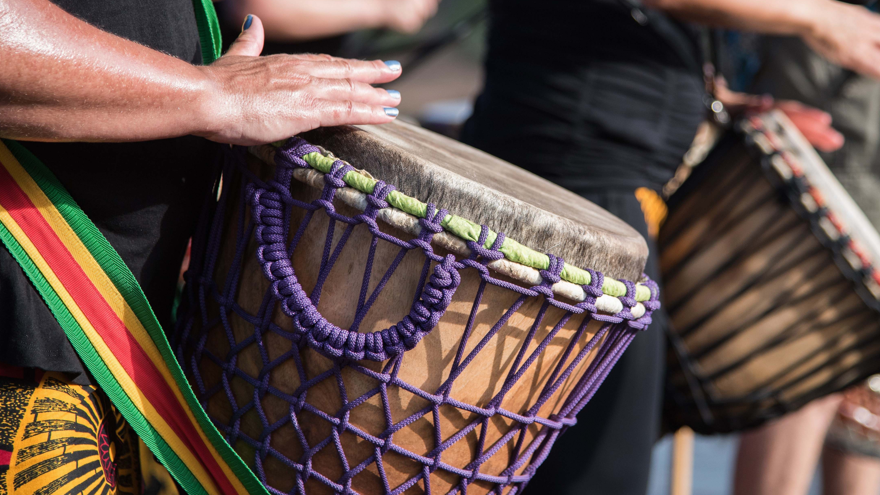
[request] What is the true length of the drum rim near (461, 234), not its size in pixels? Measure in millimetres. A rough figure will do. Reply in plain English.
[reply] The physical length of the drum rim near (461, 234) comes to roughly 313 mm.
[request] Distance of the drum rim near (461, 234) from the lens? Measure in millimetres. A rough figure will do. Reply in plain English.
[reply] Measured from the camera, the drum rim near (461, 234) is 1105 mm away.
